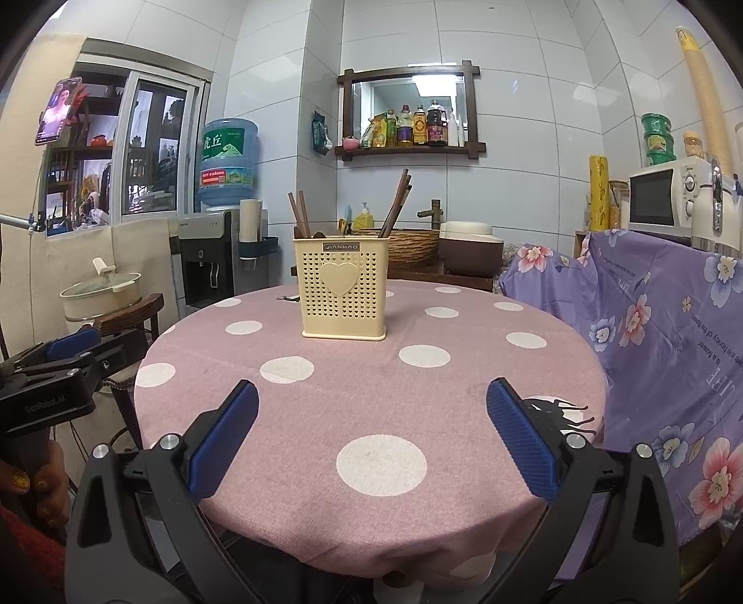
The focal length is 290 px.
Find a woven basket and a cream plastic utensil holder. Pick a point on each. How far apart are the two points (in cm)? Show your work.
Woven basket: at (411, 246), depth ≈ 104.3 cm
Cream plastic utensil holder: at (342, 273), depth ≈ 41.0 cm
Difference across the image ≈ 24.9 cm
Depth difference = 104.3 − 41.0 = 63.3 cm
Distance = √(difference across the image² + depth difference²) = √(24.9² + 63.3²) = 68.0 cm
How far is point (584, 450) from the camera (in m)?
0.057
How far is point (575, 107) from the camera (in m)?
0.952
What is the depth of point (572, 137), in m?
1.018
